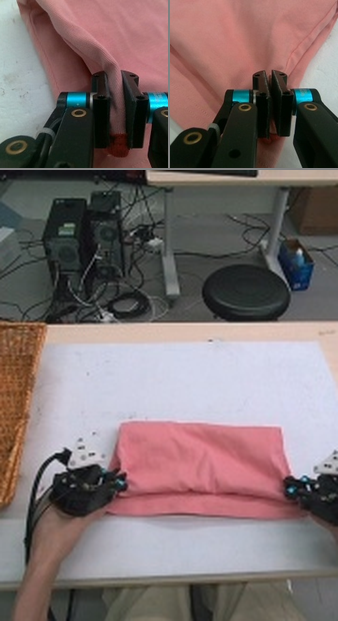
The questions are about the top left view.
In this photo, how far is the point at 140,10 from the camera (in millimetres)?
168

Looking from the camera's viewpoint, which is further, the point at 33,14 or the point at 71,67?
the point at 33,14

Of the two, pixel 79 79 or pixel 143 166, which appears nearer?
pixel 143 166

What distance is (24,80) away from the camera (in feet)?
0.42

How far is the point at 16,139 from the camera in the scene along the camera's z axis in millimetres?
64

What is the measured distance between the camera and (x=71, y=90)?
11.3 cm

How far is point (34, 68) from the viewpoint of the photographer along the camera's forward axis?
0.439 ft

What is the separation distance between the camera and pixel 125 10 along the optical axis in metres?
0.17

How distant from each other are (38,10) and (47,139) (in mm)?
127

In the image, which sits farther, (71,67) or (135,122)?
(71,67)

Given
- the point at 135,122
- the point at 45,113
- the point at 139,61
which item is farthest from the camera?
the point at 139,61

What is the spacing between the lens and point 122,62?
0.456ft

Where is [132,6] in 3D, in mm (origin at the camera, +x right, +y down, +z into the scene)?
(48, -75, 168)

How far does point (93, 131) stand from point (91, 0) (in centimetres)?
13.4

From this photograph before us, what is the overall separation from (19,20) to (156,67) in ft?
0.41

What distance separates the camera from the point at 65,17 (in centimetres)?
12.2

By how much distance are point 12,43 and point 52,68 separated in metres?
0.05

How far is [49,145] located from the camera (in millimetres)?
65

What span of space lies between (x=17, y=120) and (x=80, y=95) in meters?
0.05

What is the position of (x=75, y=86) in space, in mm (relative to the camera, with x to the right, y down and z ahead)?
(-5, 2, 115)

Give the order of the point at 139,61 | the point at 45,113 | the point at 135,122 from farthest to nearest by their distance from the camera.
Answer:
the point at 139,61 → the point at 45,113 → the point at 135,122

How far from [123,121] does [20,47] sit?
0.330 feet

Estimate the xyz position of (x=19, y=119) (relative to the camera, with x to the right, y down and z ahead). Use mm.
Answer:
(-41, 22, 114)
